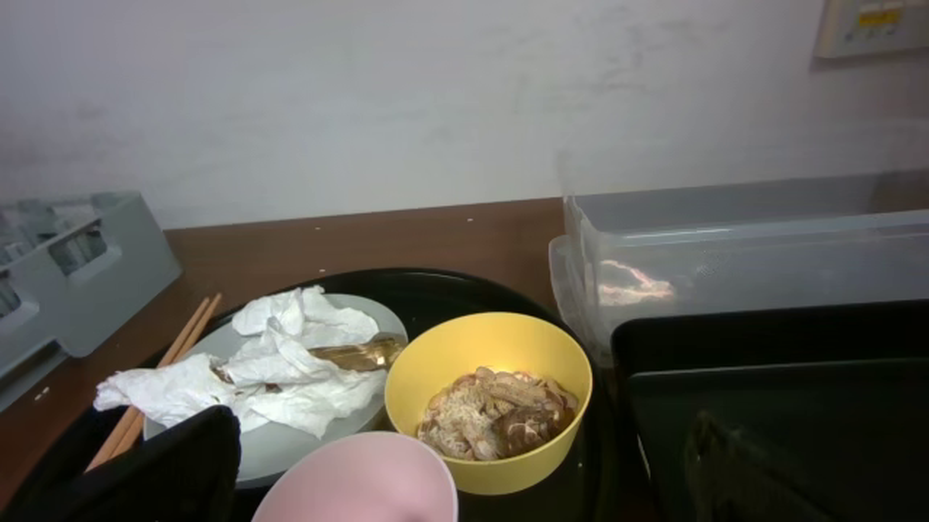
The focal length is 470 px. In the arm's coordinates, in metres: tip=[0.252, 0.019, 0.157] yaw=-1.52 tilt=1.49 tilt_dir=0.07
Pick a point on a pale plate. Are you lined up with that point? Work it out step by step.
Pale plate: at (279, 444)
Spot straight below the gripper: below the picture
Offset right in the picture ≈ -0.142 m
Offset up in the picture ≈ 0.142 m
Picture right, in the arm's axes = (cos(yaw), sin(yaw)) = (cos(-1.52), sin(-1.52)) = (0.051, -0.999)
Picture up, in the arm's axes = (-sin(yaw), cos(yaw)) = (0.999, 0.051)
Move = offset right × picture right + offset up × picture up = -0.142 × (0.051, -0.999) + 0.142 × (0.999, 0.051) = (0.135, 0.149) m
Goal = tip + move = (0.252, 0.019) + (0.135, 0.149) = (0.387, 0.168) m
Length of the move = √(0.135² + 0.149²) = 0.201 m
Lined up (within 0.02 m)? 0.201 ≥ 0.02, so no
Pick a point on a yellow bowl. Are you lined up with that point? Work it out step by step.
Yellow bowl: at (504, 341)
Spot straight below the gripper: below the picture
Offset right in the picture ≈ 0.012 m
Offset up in the picture ≈ 0.190 m
Picture right, in the arm's axes = (cos(yaw), sin(yaw)) = (cos(-1.52), sin(-1.52)) = (0.051, -0.999)
Picture up, in the arm's axes = (-sin(yaw), cos(yaw)) = (0.999, 0.051)
Move = offset right × picture right + offset up × picture up = 0.012 × (0.051, -0.999) + 0.190 × (0.999, 0.051) = (0.190, -0.002) m
Goal = tip + move = (0.252, 0.019) + (0.190, -0.002) = (0.442, 0.017) m
Length of the move = √(0.190² + (-0.002)²) = 0.190 m
Lined up (within 0.02 m)? 0.190 ≥ 0.02, so no
